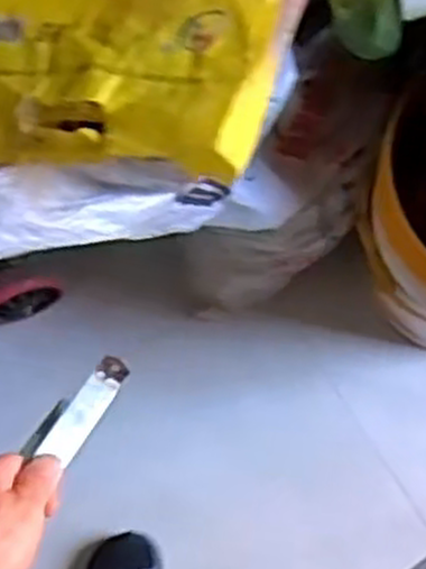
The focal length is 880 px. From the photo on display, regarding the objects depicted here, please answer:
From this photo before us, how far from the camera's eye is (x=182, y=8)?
74.5cm

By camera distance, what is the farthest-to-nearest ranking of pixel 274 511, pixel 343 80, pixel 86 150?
pixel 274 511 > pixel 343 80 > pixel 86 150

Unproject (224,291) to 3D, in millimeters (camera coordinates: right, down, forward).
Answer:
(19, 11, 1345)

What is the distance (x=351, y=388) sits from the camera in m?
1.40

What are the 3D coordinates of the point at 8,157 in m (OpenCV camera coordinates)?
(-0.166, -0.103, 0.762)

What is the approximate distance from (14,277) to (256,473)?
0.49 meters

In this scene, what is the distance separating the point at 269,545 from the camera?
1.39 m

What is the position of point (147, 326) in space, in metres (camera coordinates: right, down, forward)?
(-0.107, 0.070, 1.480)

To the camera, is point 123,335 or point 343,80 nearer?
point 343,80

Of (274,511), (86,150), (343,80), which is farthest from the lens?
(274,511)

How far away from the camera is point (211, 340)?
146.6 cm

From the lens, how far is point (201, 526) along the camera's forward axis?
1.44 m

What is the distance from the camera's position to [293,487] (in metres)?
1.40

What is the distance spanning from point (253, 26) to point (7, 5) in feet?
0.73

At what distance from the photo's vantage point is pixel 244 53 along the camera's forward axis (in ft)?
2.35

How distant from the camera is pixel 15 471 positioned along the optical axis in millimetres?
592

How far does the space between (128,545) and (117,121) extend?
0.79 metres

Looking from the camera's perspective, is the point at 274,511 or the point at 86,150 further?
the point at 274,511

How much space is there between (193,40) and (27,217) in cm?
20.4

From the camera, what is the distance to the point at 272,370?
1.44 meters

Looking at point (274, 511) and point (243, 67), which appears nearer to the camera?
point (243, 67)

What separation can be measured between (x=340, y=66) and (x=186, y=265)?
444 millimetres

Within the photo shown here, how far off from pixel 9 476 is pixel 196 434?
2.965ft
